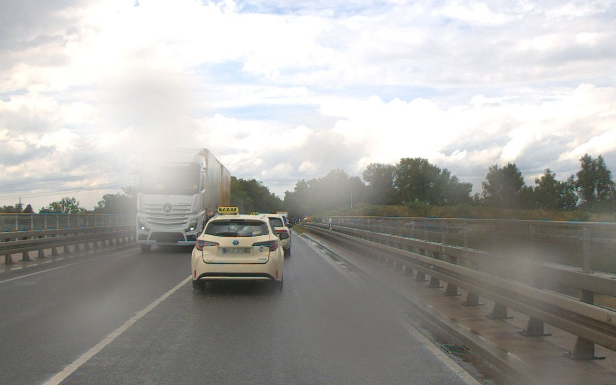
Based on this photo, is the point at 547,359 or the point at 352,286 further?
the point at 352,286

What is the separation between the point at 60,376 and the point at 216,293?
6659 millimetres

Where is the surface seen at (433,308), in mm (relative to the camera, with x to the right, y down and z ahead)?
(1910, 1683, 10872)

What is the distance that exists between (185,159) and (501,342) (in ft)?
71.4

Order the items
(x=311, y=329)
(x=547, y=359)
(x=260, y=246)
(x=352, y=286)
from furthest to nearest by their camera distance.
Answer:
(x=352, y=286)
(x=260, y=246)
(x=311, y=329)
(x=547, y=359)

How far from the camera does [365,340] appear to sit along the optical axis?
847cm

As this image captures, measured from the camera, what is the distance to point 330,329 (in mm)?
9284

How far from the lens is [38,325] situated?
30.0ft

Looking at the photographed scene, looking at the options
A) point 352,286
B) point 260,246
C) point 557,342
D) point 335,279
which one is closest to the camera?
point 557,342

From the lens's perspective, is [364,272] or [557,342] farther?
[364,272]

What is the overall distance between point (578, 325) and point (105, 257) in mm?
19606

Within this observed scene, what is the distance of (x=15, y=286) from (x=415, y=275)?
28.2ft

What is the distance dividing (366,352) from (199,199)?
21.0 meters

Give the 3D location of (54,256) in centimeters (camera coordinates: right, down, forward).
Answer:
(-807, 194, 2245)

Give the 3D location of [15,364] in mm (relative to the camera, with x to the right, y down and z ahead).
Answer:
(-2936, 1643, 7028)

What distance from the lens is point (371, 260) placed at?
2117 cm

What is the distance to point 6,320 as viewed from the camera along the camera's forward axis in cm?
969

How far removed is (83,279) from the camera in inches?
615

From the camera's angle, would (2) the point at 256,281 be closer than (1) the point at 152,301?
No

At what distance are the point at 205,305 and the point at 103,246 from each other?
18.3 metres

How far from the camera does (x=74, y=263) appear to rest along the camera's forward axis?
20.3 m

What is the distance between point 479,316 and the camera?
9.73 metres

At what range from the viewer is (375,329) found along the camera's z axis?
9355mm
